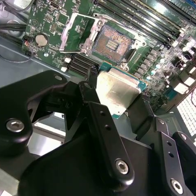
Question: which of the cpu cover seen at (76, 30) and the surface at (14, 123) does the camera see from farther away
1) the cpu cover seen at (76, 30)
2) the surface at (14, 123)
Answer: 1

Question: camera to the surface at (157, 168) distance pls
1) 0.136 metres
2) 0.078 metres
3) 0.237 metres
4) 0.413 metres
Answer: 2

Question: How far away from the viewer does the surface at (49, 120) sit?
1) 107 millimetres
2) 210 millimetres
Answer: 2

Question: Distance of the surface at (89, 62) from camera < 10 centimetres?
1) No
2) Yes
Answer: 1

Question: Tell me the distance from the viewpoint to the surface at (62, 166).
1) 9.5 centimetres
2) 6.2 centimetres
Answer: 2

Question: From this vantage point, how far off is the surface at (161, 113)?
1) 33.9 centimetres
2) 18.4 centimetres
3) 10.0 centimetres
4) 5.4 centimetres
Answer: 1

